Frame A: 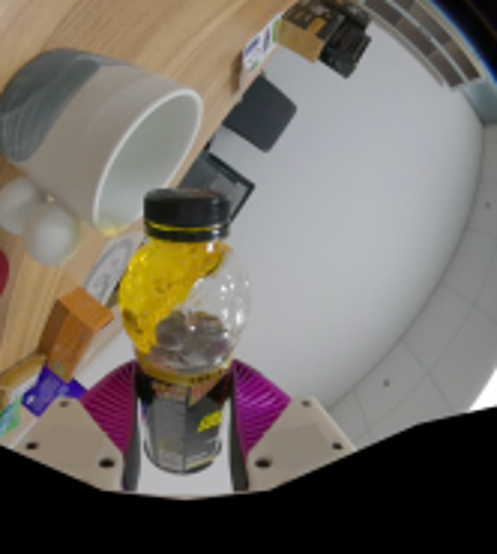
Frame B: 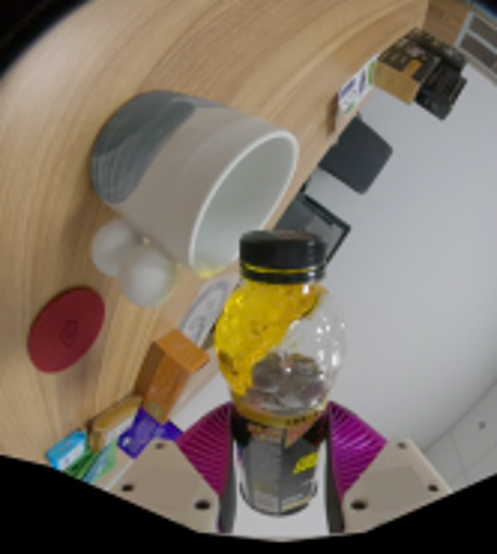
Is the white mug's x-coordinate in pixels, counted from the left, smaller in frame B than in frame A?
No.

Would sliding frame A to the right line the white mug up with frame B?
Yes.

